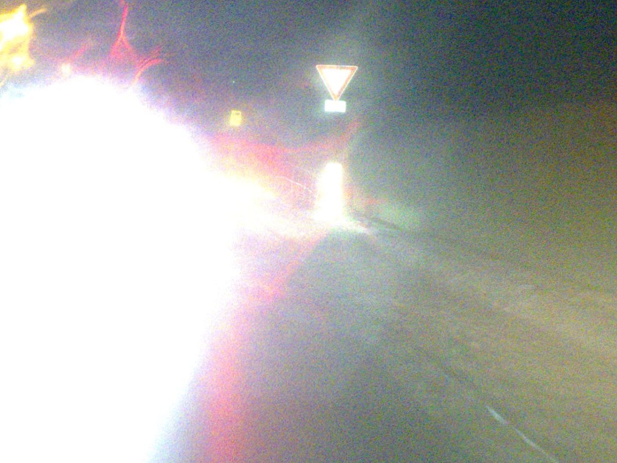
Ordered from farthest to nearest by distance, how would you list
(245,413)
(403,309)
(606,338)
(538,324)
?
(403,309)
(538,324)
(606,338)
(245,413)

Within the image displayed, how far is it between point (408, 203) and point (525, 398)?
2822cm

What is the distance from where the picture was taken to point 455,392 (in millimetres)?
13280

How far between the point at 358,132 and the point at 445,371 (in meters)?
26.3

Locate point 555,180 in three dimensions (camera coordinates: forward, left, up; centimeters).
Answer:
(2473, -304, 62)

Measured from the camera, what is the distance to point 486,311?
62.8ft

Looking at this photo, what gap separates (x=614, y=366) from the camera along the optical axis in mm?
14267

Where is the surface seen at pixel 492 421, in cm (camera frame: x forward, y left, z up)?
(1164, -106, -109)

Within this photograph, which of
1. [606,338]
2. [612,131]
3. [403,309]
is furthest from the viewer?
[612,131]

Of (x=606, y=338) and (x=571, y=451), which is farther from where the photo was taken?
(x=606, y=338)

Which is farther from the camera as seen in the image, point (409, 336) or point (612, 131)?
point (612, 131)

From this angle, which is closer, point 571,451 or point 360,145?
point 571,451

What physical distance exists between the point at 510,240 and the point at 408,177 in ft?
40.3

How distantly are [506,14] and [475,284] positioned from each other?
3182 cm

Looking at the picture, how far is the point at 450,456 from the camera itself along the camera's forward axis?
10.6 metres

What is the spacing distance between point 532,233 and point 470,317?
25.1 feet

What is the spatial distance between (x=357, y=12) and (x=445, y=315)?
22.1 meters

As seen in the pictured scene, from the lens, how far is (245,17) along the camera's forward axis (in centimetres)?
4031

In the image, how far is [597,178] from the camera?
72.5 ft

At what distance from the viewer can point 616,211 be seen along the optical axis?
21.0 meters

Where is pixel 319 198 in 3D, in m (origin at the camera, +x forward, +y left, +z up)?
(40.37, -0.23, 0.66)

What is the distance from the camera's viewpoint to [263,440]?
1095 cm

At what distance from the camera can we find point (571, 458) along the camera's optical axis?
10022 mm
